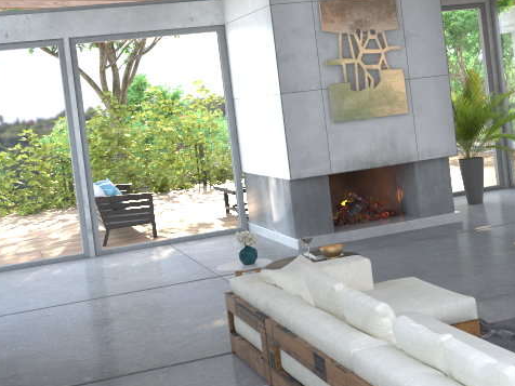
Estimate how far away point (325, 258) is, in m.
7.373
